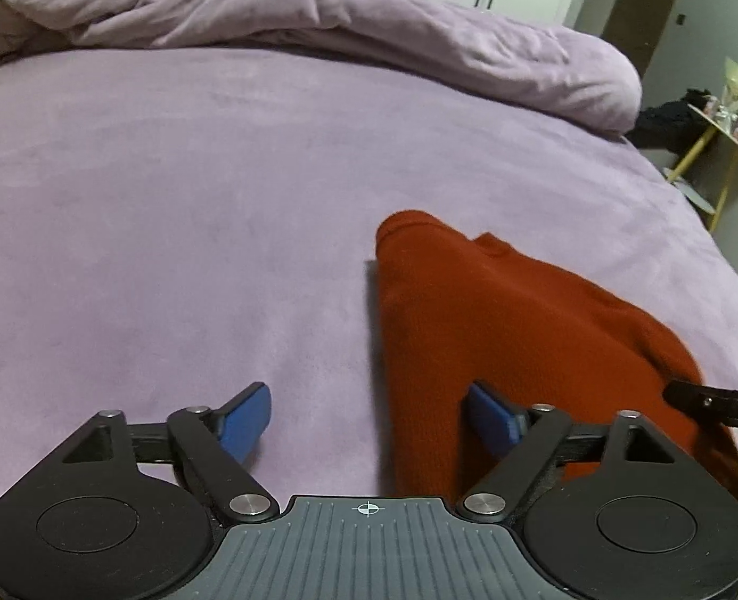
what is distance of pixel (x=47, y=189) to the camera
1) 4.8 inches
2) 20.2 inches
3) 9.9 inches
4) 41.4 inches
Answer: 3
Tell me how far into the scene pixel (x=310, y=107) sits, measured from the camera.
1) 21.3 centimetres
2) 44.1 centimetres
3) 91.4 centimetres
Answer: 2
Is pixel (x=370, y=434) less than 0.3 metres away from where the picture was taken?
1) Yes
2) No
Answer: 1
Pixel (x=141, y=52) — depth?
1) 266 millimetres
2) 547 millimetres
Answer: 2
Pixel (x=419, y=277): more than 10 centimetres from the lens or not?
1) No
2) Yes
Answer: 2
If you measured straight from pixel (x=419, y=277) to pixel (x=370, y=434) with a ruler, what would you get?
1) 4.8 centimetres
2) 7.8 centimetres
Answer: 2
